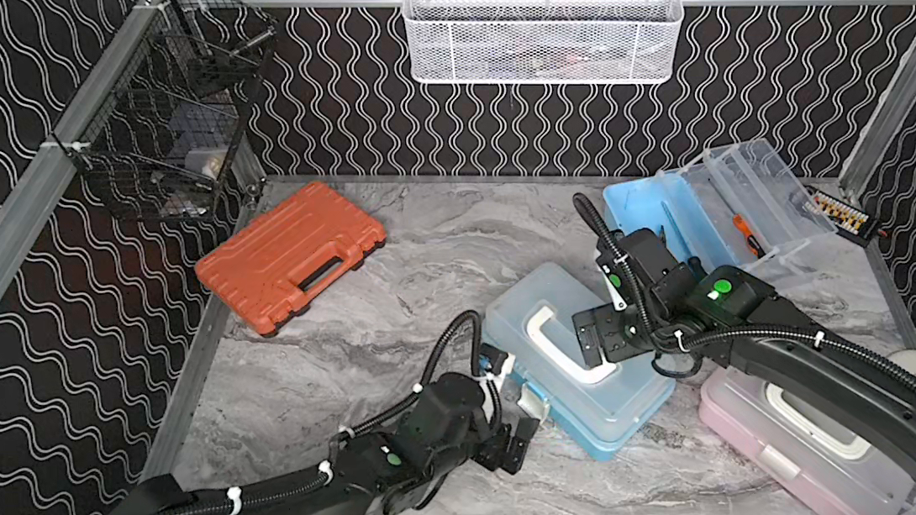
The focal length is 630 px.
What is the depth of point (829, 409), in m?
0.583
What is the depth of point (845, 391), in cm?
48.3
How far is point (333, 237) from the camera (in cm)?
106.7
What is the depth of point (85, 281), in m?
0.795
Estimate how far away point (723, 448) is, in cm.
89.8
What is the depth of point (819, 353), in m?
0.505
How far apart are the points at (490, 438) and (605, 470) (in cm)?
20.6
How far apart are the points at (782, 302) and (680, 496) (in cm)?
42.4
